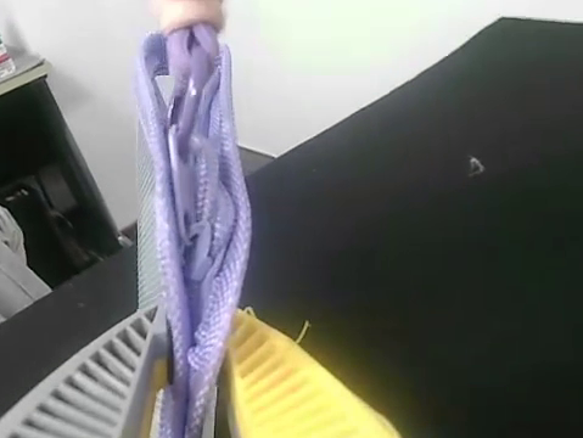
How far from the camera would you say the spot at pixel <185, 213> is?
12.0 cm or so.
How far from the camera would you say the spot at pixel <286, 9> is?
97.0 cm or so.
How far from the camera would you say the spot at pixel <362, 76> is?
93.8 cm or so.
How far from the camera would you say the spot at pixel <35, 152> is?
129.5 cm or so.
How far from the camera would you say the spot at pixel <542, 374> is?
27.9 cm or so.
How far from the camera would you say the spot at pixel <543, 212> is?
37.7 cm or so.
